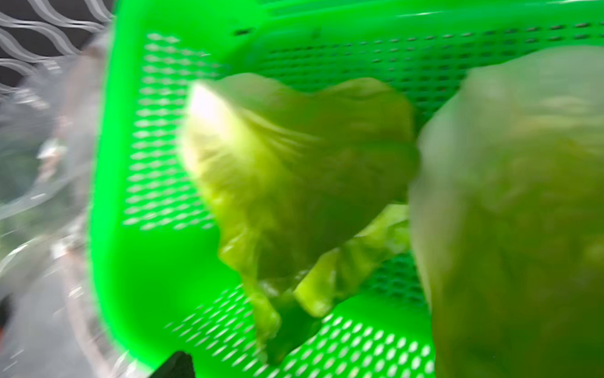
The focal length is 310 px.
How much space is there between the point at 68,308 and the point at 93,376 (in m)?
0.087

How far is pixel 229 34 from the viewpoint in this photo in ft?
0.927

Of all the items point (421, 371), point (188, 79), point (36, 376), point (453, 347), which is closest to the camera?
point (453, 347)

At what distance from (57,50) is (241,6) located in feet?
1.202

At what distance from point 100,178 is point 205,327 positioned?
135 mm

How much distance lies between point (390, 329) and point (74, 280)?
39.3cm

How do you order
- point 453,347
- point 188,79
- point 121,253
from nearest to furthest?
point 453,347 → point 121,253 → point 188,79

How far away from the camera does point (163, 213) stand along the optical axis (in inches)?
10.01

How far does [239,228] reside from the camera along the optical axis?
0.159 m

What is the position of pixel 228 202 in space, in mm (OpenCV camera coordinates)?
(-38, 7, 164)

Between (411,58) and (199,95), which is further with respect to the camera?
(411,58)

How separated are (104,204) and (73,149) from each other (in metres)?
0.237

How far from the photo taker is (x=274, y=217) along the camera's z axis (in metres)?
0.153

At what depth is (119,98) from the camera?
0.242 metres

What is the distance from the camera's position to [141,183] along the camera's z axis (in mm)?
246

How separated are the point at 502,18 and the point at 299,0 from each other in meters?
0.149

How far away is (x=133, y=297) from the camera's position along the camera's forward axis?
21.2 centimetres

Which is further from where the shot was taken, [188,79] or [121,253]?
[188,79]

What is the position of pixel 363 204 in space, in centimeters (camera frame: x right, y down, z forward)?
(3.1, 0.7, 15.1)

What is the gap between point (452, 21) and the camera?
206 mm

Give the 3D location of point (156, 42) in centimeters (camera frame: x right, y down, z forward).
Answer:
(-11.3, -10.7, 25.0)

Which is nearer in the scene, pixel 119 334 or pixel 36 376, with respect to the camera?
pixel 119 334

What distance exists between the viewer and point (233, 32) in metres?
0.283
